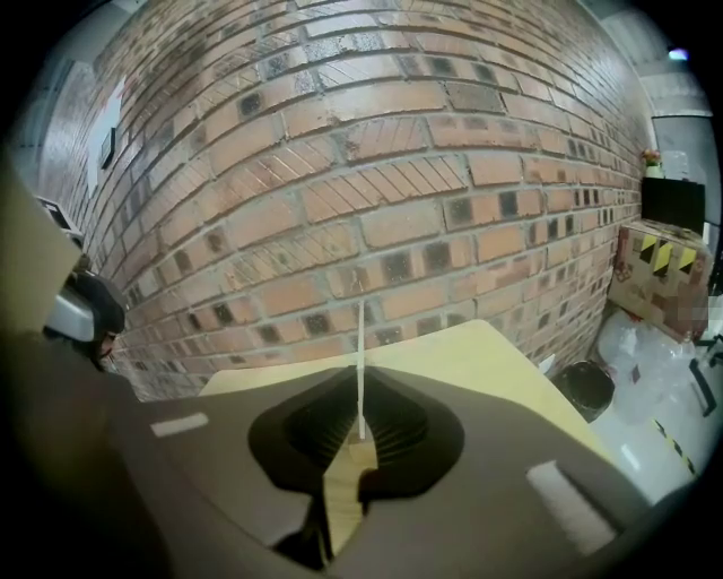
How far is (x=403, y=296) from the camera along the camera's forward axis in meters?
0.270

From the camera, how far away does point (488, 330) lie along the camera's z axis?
256 millimetres

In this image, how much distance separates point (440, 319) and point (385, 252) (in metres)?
0.159

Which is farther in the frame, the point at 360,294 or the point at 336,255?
the point at 360,294

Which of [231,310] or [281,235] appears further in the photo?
[231,310]

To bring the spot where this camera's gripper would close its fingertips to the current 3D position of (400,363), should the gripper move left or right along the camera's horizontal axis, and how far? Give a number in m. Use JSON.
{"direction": "right", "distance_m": 0.070}

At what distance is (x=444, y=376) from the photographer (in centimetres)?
21.3

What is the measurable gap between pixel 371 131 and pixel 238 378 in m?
0.514

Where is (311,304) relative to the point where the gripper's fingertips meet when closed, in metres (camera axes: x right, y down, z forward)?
(-0.074, -0.019, 0.162)

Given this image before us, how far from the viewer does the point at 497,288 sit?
0.896 feet

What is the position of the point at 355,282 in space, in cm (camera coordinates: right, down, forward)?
(-0.9, -0.2, 25.8)

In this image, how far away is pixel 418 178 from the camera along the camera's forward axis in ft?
0.679

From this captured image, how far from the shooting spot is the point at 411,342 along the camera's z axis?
0.965 feet

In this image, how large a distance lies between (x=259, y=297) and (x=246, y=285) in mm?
29

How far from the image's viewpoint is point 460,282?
0.265 m

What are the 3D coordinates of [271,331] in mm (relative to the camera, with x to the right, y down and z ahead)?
(-164, 89, 287)

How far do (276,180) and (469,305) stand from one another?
37.4 centimetres

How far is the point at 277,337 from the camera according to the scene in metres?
0.291

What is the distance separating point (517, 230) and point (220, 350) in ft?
2.111

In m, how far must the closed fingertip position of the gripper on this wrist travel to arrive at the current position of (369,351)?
0.207

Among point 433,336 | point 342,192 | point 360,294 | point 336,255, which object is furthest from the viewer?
point 433,336

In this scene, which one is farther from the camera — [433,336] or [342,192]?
[433,336]

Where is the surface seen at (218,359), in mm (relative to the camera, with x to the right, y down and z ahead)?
(-337, 178, 315)

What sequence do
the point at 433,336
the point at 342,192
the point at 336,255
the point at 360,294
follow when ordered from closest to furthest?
the point at 342,192
the point at 336,255
the point at 360,294
the point at 433,336

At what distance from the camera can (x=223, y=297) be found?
260mm

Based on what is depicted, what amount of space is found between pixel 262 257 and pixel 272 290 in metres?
0.055

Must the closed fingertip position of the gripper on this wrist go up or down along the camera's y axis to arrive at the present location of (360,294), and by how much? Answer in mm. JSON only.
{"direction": "up", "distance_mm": 36}
